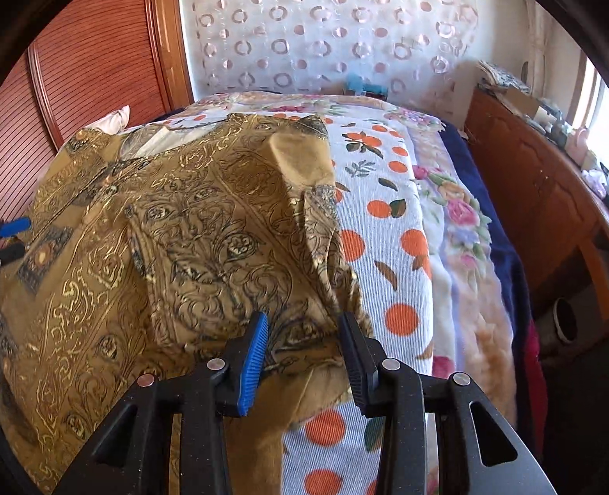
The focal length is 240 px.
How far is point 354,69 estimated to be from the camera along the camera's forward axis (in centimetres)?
144.0

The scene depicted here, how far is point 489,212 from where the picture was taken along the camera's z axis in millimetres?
582

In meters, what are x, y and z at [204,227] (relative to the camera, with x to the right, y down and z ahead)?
(-0.070, -0.014, 0.158)

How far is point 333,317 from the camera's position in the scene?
0.11 metres

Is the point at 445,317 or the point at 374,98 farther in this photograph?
the point at 374,98

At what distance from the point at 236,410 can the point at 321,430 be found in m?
0.06

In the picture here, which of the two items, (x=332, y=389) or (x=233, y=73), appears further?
(x=233, y=73)

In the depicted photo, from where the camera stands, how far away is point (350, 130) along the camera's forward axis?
0.889 feet

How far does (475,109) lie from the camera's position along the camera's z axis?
126.2cm

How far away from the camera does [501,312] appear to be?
379mm

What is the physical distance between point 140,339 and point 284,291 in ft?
0.32

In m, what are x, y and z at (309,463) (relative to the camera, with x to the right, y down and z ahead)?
(0.003, 0.102, 0.079)

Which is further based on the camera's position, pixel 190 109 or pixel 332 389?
pixel 190 109

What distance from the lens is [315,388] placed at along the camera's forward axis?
9.4cm

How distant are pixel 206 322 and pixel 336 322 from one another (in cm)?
6.9

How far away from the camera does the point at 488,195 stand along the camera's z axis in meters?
0.64

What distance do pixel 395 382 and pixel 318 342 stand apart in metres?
0.05

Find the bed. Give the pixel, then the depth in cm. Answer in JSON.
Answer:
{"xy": [387, 235], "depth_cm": 16.8}
